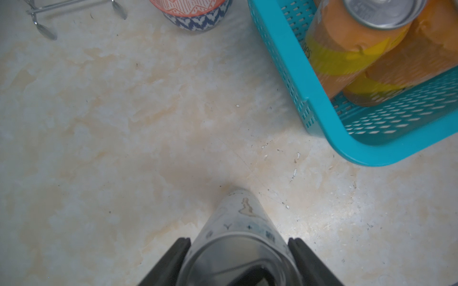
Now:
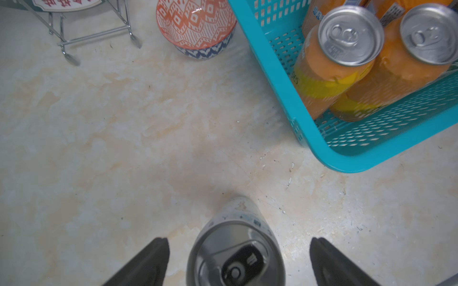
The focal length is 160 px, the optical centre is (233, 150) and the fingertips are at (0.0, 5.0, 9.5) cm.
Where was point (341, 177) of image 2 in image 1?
[352, 169]
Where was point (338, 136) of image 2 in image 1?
[352, 123]
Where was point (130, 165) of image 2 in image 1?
[118, 154]
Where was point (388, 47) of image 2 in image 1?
[430, 7]
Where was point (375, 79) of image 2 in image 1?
[406, 51]
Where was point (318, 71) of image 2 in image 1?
[338, 38]
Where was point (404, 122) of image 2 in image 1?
[438, 105]
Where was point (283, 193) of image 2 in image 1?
[287, 186]
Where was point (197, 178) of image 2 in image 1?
[192, 169]
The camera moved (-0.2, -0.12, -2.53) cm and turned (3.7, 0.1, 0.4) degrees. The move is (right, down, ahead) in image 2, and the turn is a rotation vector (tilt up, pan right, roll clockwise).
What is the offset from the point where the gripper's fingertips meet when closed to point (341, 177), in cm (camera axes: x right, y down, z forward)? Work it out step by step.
Same point in image 1: (352, 169)
Lens distortion: small
With the camera's turn undone = (352, 169) rotated by (-3.7, -0.1, -0.4) degrees = (353, 179)
Disparity in x = 353 - 341 = 12 px
Pixels from centre = 353 - 233 = 120 px
Depth = (focal length * move right - pixels from centre * move ahead) / disparity = (160 * (-0.2) - 120 * (-2.53)) / 12 = (-32 - (-303.6)) / 12 = 271.6 / 12 = 22.6 cm
Right of the camera ~ 15.1 cm
Down from the camera ~ 3.6 cm
Offset = (right, down, depth) - fingertips = (15.1, 3.6, 22.6) - (0.0, 5.0, 9.5) = (15.1, -1.4, 13.1) cm
Between the fingers? no
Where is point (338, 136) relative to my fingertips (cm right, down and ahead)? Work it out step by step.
Same point in image 1: (352, 123)
Lens distortion: small
With the camera's turn undone = (352, 123) rotated by (-3.7, -0.1, -0.4) degrees = (350, 133)
Disparity in x = 350 - 338 = 12 px
Pixels from centre = 350 - 233 = 117 px
Depth = (focal length * move right - pixels from centre * move ahead) / disparity = (160 * (-0.2) - 117 * (-2.53)) / 12 = (-32 - (-296.01)) / 12 = 264.01 / 12 = 22.0 cm
Right of the camera ~ 14.3 cm
Down from the camera ~ -1.8 cm
Offset = (right, down, depth) - fingertips = (14.3, -1.8, 22.0) - (0.0, 5.0, 9.5) = (14.3, -6.8, 12.5) cm
Between the fingers? no
